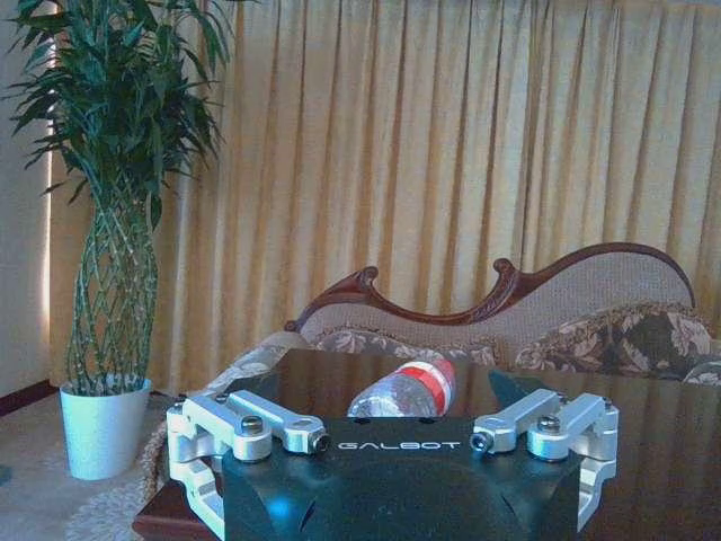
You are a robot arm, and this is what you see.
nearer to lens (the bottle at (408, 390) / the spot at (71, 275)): bottle at (408, 390)
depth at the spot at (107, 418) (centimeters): 169
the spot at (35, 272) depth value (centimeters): 235
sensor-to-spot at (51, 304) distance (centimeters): 243
